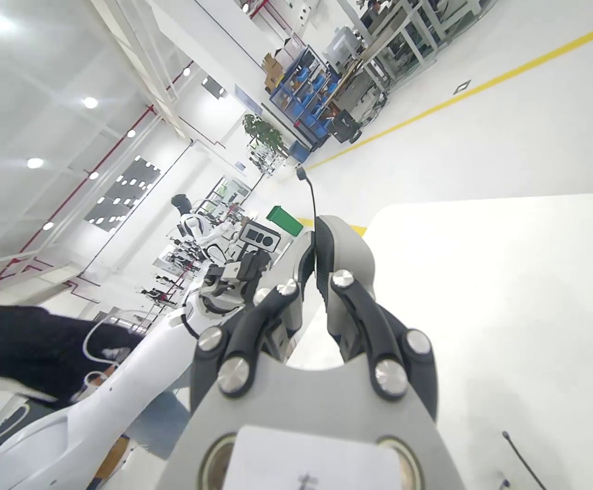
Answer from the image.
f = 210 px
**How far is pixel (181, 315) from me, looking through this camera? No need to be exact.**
approximately 32 centimeters

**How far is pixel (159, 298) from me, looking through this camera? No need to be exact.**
approximately 534 centimeters

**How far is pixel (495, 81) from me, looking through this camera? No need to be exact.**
approximately 162 centimeters

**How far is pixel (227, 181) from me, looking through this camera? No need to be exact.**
approximately 639 centimeters

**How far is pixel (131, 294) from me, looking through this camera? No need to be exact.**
approximately 567 centimeters

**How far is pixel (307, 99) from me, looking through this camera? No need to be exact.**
approximately 453 centimeters

